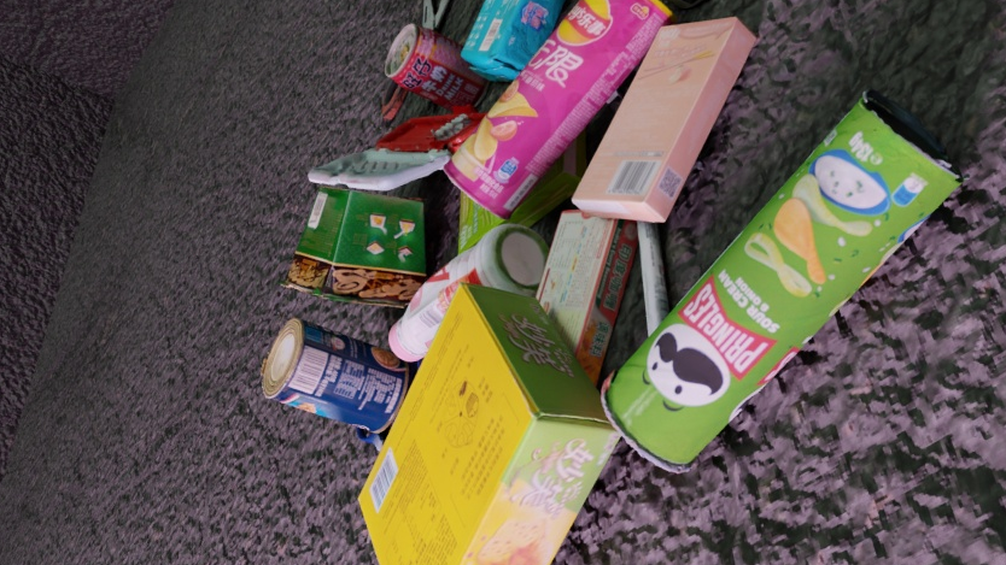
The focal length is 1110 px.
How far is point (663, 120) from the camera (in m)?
0.776
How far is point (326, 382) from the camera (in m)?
0.957
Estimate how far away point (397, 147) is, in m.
1.055
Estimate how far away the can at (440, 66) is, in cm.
113.5
